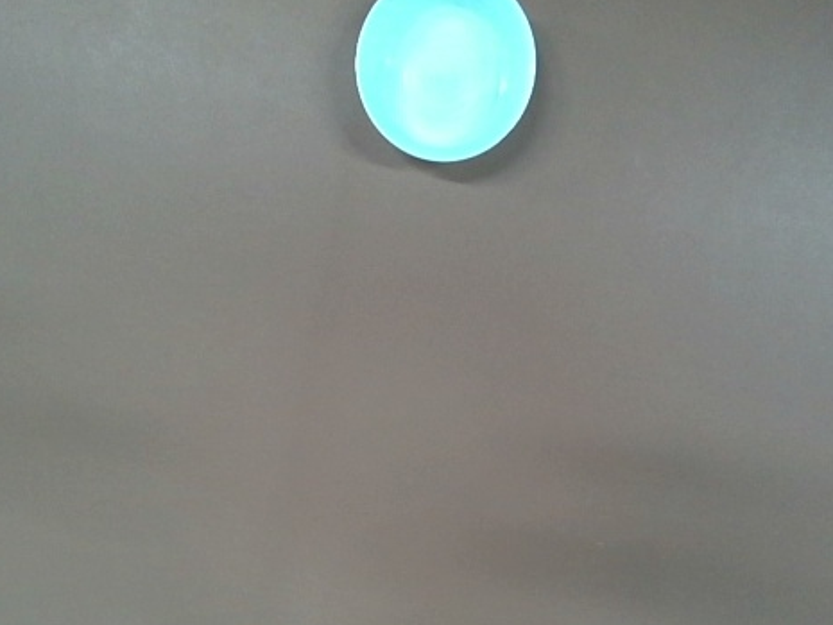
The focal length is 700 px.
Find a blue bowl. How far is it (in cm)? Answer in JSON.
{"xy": [445, 56], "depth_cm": 49.1}
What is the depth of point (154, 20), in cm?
49.5
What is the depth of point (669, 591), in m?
0.605
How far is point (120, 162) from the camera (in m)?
0.522
